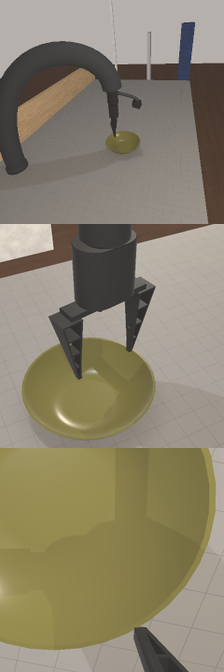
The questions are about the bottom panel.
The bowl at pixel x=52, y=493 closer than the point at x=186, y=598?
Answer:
yep
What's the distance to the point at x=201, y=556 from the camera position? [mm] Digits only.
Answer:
208
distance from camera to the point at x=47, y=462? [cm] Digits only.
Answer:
21.1
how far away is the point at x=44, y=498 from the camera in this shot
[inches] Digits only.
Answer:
8.7
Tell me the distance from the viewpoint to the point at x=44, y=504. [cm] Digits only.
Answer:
22.2
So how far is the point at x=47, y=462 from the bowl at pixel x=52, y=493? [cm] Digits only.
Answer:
1.8
